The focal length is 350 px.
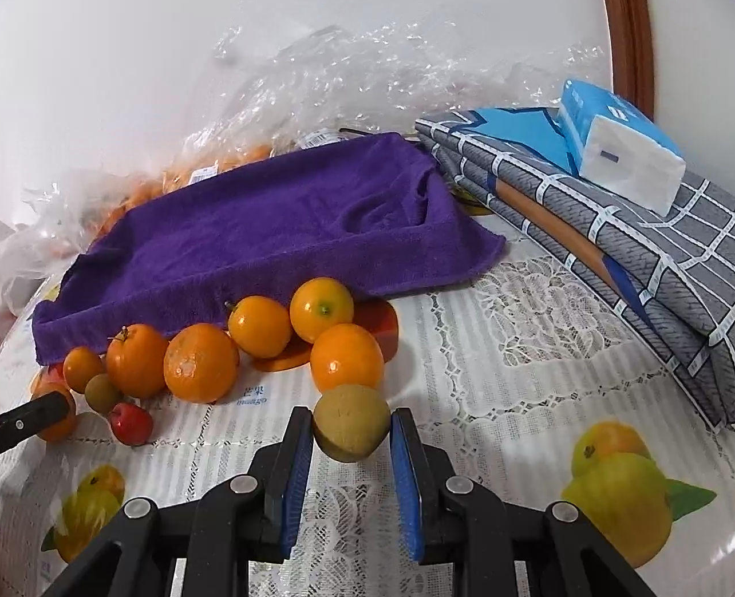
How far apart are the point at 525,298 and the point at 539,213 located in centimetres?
5.8

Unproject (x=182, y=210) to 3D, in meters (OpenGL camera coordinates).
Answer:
(-0.206, 0.103, -0.350)

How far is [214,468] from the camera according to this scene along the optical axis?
0.135 meters

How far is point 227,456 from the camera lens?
5.48 inches

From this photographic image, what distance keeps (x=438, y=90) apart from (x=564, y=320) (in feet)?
1.159

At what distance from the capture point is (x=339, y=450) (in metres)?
0.101

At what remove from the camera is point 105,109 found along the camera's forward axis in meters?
0.396

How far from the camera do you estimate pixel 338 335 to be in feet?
0.490

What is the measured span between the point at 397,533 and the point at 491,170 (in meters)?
0.222

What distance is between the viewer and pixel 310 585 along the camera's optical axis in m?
0.092

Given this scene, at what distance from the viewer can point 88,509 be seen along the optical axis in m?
0.116

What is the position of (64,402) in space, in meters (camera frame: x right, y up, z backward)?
(-0.181, -0.058, -0.145)

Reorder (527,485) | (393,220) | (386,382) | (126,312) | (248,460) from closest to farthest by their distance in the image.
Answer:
(527,485) → (248,460) → (386,382) → (126,312) → (393,220)

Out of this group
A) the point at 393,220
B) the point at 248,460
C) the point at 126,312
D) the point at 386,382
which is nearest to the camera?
the point at 248,460

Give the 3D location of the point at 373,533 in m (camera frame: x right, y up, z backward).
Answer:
(0.003, -0.084, -0.106)

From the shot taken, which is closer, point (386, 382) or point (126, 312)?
point (386, 382)

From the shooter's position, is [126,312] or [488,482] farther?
[126,312]

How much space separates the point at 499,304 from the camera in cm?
17.9

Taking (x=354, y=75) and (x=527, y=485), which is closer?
(x=527, y=485)

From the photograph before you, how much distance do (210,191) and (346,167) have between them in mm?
151

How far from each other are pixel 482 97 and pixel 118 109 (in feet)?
1.783

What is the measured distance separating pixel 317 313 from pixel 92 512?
0.537 feet

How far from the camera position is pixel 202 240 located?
11.85 inches
